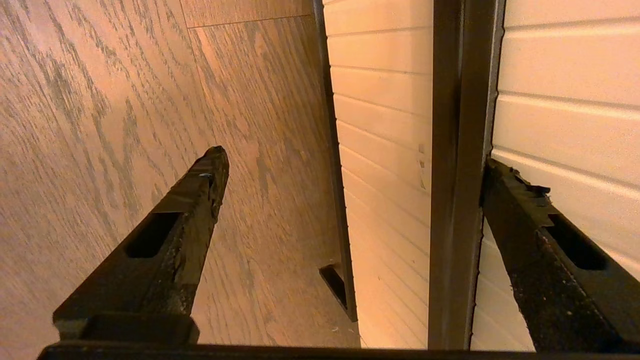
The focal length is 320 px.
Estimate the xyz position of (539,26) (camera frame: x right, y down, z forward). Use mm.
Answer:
(71, -51, 104)

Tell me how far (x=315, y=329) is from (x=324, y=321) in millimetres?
20

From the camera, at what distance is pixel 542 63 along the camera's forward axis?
10.4 cm

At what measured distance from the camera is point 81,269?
1.232ft

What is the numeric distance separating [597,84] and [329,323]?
0.547m

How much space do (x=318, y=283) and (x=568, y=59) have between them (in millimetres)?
479

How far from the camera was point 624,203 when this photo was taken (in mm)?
91

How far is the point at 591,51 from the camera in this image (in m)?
0.093

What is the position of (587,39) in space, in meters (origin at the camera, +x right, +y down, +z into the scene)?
(0.078, -0.042, 0.094)

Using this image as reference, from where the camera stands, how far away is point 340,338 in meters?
0.582

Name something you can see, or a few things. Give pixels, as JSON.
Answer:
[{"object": "wooden floor", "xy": [100, 100]}, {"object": "handle", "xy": [457, 174]}]

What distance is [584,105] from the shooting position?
0.095 metres

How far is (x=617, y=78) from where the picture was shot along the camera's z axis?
0.088 m

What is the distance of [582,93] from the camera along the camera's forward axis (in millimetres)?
95

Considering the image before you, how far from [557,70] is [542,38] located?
0.012 metres
